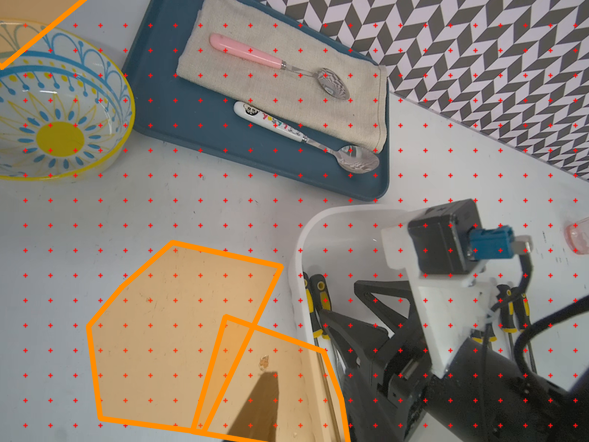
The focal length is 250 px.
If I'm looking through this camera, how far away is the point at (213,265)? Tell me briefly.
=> Close to 25 centimetres.
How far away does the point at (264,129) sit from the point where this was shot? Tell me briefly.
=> Somewhere near 32 centimetres.
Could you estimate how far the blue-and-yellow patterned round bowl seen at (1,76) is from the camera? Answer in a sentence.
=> The depth is 22 centimetres.
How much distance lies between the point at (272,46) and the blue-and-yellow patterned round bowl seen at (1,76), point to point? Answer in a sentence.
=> It's about 27 centimetres.
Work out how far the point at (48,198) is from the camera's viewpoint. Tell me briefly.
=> Approximately 22 centimetres.
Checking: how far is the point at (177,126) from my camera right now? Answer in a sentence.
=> The depth is 28 centimetres.
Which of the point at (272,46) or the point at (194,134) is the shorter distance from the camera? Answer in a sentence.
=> The point at (194,134) is nearer the lens.
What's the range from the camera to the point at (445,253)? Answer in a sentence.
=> It's about 13 centimetres away.
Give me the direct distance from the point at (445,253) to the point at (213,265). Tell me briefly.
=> Straight line: 20 centimetres.
